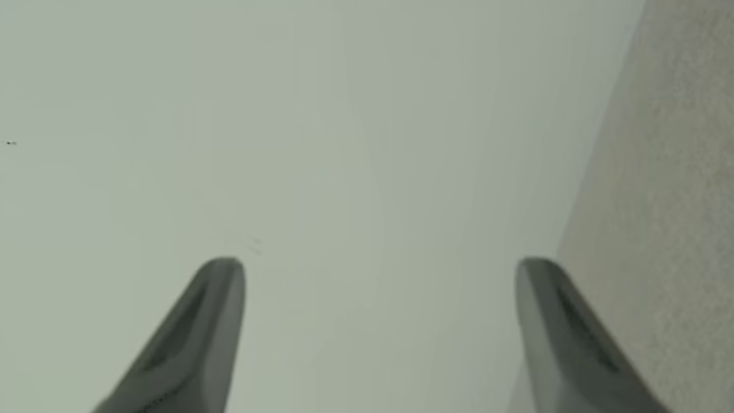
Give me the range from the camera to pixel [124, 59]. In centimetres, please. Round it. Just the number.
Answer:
62
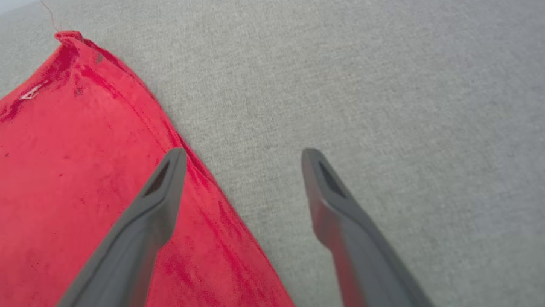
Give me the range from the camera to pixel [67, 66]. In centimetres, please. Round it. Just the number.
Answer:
23
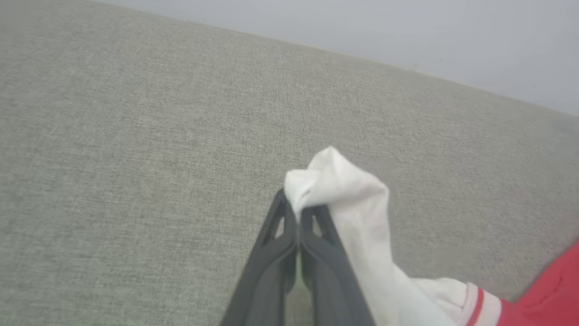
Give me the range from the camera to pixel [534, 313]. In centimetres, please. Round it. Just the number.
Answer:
15
